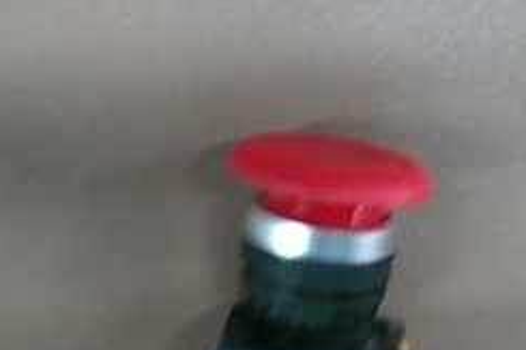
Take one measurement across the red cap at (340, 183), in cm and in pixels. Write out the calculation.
True span: about 3.8 cm
Edge pixels: (229, 167), (431, 196)
Span in pixels = sqrt((431 - 229)^2 + (196 - 167)^2) = 204 px
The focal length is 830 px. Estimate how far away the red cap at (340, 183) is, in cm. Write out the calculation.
Depth = focal length * true span / span in pixels = 830 * 3.8 / 204 = 15.5 cm
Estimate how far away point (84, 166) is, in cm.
17.2
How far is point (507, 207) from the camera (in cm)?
17.7
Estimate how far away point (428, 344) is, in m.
0.18
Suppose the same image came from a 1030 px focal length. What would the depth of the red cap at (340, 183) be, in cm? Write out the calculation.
Depth = focal length * true span / span in pixels = 1030 * 3.8 / 204 = 19.2 cm
